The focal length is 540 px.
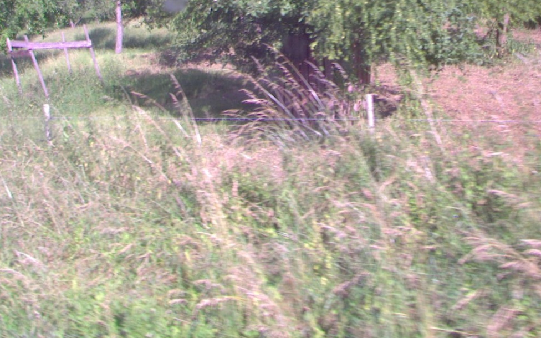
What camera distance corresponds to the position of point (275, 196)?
4820 mm

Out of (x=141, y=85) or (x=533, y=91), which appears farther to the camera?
(x=141, y=85)

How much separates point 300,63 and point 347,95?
173 cm

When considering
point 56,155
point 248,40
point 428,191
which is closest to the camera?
point 428,191

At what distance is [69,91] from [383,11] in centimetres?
1028

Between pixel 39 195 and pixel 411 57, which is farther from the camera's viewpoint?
pixel 411 57

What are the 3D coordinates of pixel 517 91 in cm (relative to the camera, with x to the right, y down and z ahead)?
(570, -170, 1207)

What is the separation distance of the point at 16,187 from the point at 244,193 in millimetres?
2745

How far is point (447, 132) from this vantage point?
26.3 ft

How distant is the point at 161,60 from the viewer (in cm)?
2070

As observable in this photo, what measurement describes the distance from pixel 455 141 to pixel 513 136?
130cm

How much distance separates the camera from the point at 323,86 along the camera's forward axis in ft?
32.6

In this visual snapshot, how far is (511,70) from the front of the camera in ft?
46.0

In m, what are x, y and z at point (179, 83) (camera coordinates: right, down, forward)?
(-2.52, -2.31, 15.31)

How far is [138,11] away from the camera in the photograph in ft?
106

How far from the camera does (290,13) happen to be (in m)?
8.36

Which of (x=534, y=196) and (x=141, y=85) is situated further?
(x=141, y=85)

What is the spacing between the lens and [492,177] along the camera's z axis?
669 centimetres

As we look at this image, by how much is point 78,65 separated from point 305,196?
16.7 metres

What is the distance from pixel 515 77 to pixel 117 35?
3225cm

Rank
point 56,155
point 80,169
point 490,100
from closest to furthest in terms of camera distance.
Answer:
point 80,169, point 56,155, point 490,100

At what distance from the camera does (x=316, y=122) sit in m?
10.2

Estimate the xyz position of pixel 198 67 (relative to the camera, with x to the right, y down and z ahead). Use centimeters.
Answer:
(-233, -320, 1776)
